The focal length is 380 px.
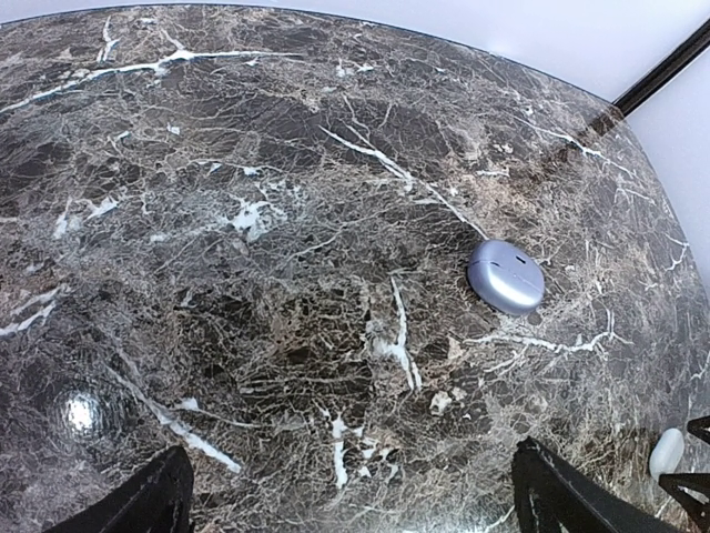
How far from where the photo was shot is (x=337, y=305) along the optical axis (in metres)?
0.220

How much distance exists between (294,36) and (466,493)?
0.388 m

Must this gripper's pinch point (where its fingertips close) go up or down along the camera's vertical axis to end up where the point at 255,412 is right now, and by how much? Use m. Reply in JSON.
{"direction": "down", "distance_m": 0.020}

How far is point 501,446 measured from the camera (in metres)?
0.219

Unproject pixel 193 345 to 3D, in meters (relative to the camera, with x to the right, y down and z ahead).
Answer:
(-0.079, 0.040, 0.184)

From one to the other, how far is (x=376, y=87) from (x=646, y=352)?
38.8cm

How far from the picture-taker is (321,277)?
223 millimetres

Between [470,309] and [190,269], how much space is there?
18.2 cm

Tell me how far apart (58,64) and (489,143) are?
1.281ft

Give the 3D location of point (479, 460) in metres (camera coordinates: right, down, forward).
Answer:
(0.085, 0.122, 0.211)

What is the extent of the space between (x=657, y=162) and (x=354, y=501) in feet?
2.648

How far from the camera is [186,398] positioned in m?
0.173

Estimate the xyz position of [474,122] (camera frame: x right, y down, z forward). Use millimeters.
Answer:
(125, -141, 339)

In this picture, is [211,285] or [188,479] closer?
[188,479]

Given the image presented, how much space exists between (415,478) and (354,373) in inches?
2.85

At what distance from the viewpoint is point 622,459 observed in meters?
0.252

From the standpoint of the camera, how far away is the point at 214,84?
25.2 cm

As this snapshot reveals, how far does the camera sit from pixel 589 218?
35.4 cm

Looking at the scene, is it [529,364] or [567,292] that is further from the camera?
[567,292]

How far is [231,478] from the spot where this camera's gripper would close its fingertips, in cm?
10.7

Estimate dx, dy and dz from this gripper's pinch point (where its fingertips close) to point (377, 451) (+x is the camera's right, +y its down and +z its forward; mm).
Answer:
(15, 48, 102)

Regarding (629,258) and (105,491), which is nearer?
(105,491)

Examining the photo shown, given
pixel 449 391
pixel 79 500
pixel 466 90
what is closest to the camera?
pixel 79 500

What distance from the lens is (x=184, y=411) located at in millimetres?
170

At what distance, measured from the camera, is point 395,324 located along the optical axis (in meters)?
0.228

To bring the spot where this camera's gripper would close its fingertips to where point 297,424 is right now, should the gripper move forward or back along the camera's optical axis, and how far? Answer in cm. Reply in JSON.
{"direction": "forward", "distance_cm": 9.4}

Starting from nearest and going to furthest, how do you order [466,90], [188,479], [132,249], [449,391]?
[188,479], [132,249], [449,391], [466,90]
